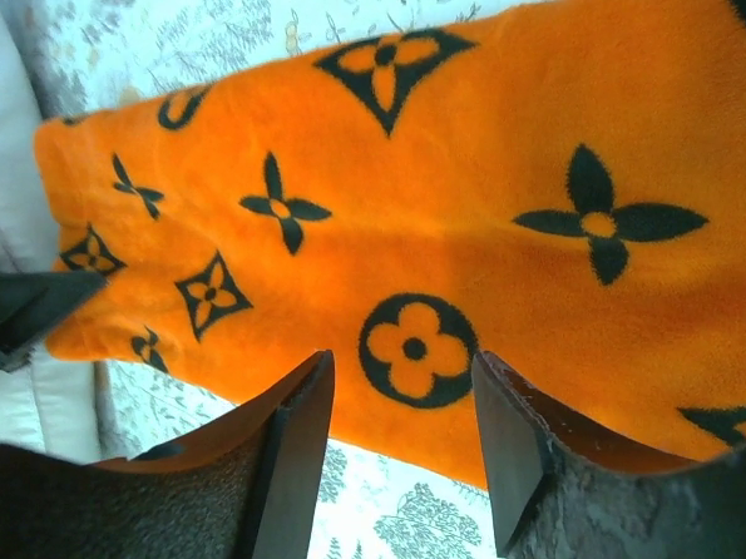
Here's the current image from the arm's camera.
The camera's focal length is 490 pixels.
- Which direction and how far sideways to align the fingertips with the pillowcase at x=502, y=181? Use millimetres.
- right: 37 millimetres
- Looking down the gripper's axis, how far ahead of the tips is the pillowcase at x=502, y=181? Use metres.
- around 0.068 metres
